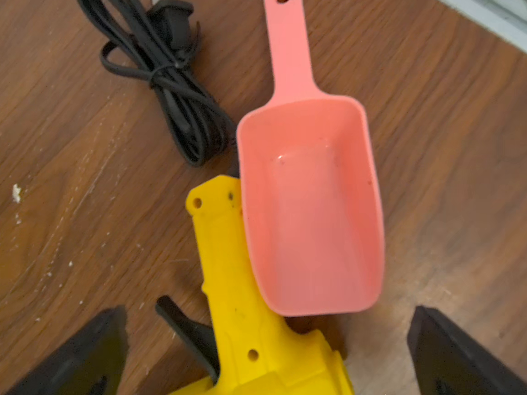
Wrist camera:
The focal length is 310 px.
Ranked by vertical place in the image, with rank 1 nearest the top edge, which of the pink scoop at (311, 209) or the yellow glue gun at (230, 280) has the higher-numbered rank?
The yellow glue gun
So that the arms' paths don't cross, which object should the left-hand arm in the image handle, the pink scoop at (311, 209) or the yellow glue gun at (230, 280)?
The yellow glue gun
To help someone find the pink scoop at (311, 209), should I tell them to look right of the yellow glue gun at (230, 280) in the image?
Yes
